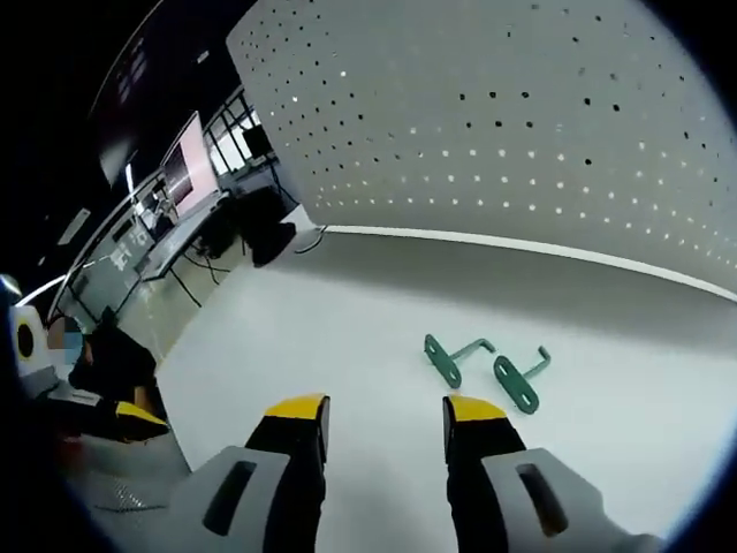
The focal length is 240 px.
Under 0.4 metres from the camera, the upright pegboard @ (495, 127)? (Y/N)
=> Y.
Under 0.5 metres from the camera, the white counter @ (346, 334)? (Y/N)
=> Y.
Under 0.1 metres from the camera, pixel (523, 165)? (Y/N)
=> N.
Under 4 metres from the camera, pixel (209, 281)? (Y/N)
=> Y.
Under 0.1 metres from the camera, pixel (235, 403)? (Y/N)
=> N.
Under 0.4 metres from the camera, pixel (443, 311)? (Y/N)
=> Y.
